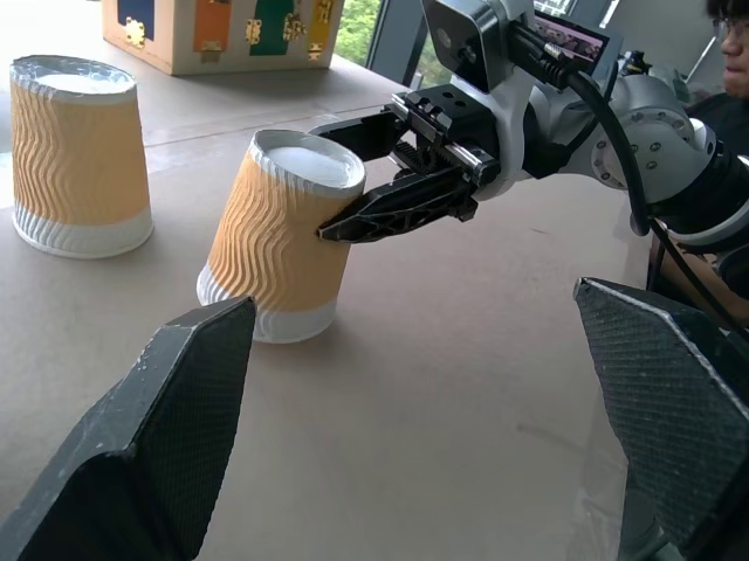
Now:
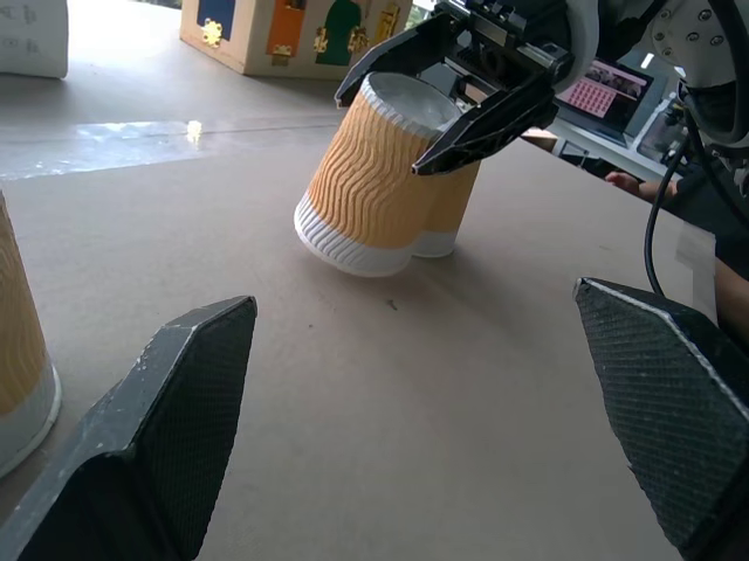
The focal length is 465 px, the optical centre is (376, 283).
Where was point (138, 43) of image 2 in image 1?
[56, 49]
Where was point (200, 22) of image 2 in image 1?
[122, 21]
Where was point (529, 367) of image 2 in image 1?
[443, 373]
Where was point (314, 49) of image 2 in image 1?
[246, 42]
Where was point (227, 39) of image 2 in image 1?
[151, 39]
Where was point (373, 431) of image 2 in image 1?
[275, 462]
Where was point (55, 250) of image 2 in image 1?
out of view
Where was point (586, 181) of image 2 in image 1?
hidden
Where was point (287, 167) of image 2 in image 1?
[211, 180]
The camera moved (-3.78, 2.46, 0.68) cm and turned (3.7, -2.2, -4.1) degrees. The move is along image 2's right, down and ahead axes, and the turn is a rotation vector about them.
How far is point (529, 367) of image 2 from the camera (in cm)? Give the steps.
Match in image 1: (443, 373)
Lens distortion: small
With the camera's turn undone = (443, 373) rotated by (-3.7, 2.2, 4.1) degrees = (455, 411)
Parallax in x = 455 - 529 = -74 px
Pixels from centre = 455 - 376 = 79 px
Depth = (focal length · move right - pixels from centre · move ahead) / parallax = (465 · (-3.78) - 79 · 0.68) / (-74) = (-1757.7 - 53.72) / (-74) = -1811.42 / (-74) = 24.5 cm
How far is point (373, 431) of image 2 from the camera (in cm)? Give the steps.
Match in image 1: (275, 462)
Lens distortion: small
With the camera's turn undone = (275, 462) rotated by (-3.7, 2.2, 4.1) degrees = (277, 488)
Parallax in x = 277 - 373 = -96 px
Pixels from centre = 277 - 376 = -99 px
Depth = (focal length · move right - pixels from centre · move ahead) / parallax = (465 · (-3.78) - (-99) · 0.68) / (-96) = (-1757.7 - (-67.32)) / (-96) = -1690.38 / (-96) = 17.6 cm
